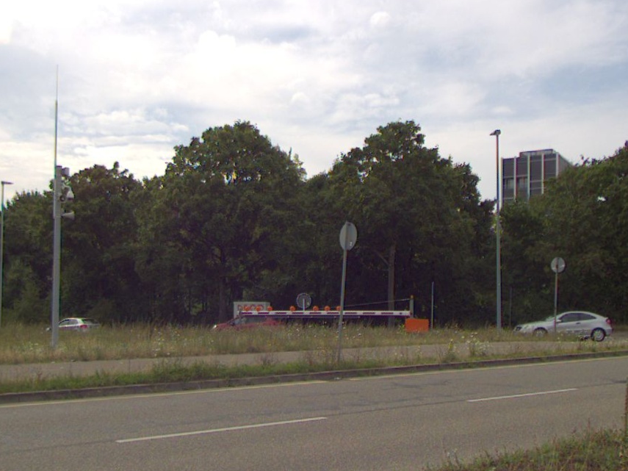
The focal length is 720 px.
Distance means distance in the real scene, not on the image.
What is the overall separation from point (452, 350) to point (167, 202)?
27115 millimetres

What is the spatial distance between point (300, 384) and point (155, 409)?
141 inches

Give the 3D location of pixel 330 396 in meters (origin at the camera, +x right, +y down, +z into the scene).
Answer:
(0.23, 2.36, 10.97)

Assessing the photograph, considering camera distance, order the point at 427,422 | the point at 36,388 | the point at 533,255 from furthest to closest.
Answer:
the point at 533,255
the point at 36,388
the point at 427,422

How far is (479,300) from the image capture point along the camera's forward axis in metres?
45.8

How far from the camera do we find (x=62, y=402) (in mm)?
10053

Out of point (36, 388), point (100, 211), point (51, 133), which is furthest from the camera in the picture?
point (100, 211)

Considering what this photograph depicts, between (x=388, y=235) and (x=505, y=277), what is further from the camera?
(x=505, y=277)

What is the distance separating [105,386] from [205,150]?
32.7m

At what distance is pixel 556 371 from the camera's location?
50.3 feet

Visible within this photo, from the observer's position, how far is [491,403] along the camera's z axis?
33.8 feet

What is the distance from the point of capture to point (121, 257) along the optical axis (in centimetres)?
5214

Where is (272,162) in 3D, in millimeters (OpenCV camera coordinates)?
(-2542, -4145, 43187)

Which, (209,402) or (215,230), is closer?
(209,402)

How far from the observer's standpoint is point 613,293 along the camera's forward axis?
151 feet

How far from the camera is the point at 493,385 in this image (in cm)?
1271

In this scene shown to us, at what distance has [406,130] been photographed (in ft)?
137

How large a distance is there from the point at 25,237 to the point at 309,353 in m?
56.1

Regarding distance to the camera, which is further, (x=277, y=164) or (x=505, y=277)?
(x=505, y=277)

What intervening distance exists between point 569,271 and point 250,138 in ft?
67.2

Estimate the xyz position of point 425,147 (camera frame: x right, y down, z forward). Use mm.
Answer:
(6175, -4719, 42024)

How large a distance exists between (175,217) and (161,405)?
32.1 meters

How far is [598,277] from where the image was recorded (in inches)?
1798
